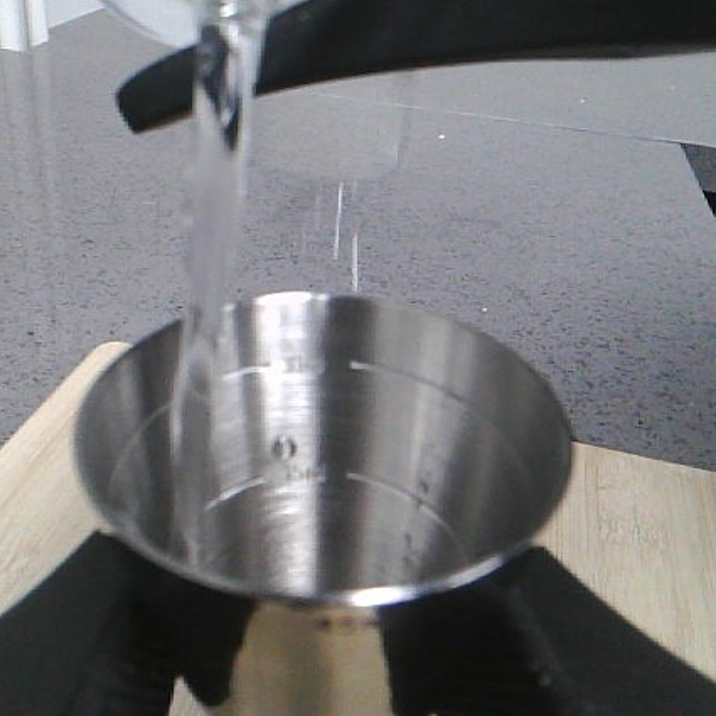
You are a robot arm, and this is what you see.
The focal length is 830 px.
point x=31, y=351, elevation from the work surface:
0 mm
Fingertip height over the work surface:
127 mm
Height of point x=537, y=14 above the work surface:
196 mm
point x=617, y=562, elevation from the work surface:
18 mm
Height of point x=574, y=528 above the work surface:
18 mm
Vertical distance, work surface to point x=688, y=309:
0 mm
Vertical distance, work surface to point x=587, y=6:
198 mm
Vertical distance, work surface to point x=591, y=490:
18 mm
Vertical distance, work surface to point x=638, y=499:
18 mm
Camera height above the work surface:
211 mm
